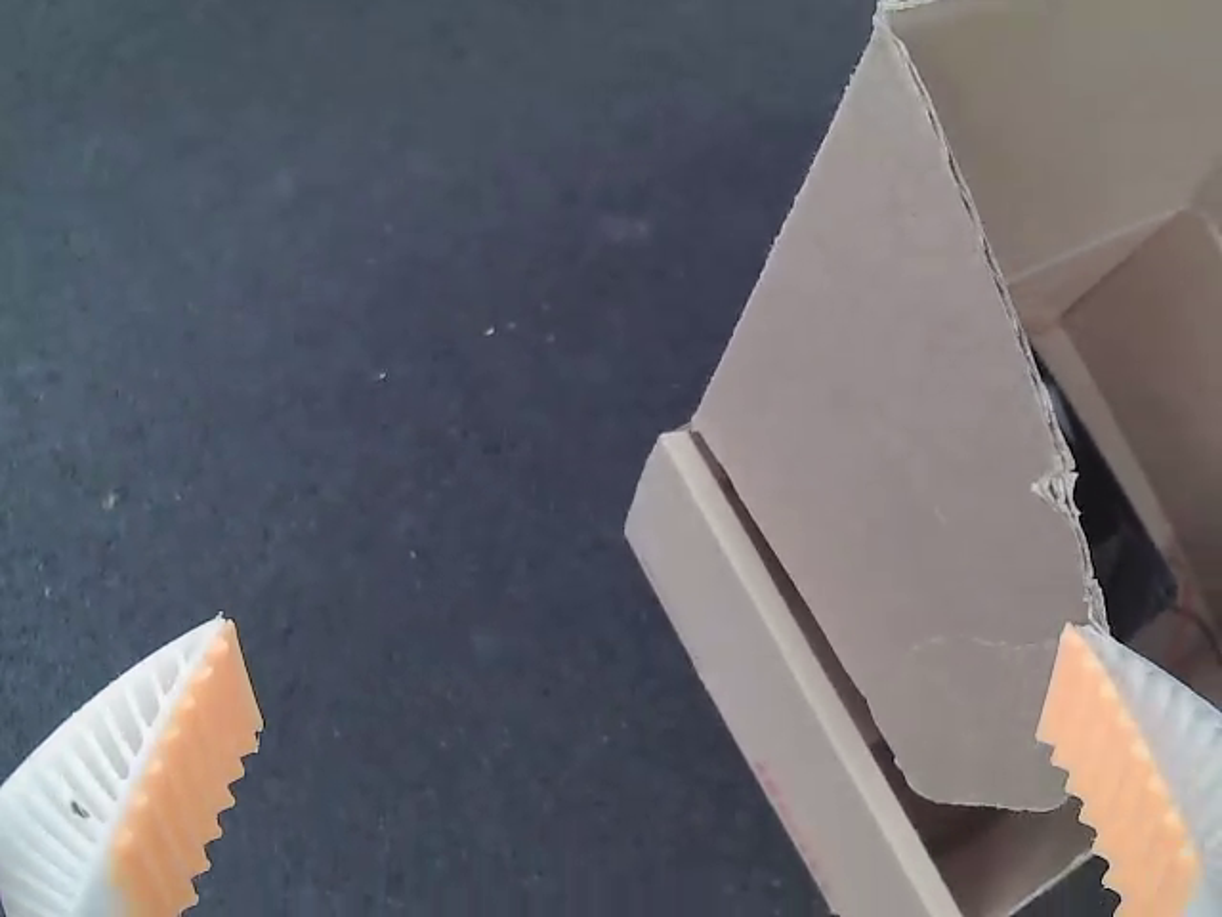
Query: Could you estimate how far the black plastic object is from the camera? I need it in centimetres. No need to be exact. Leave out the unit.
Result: 27
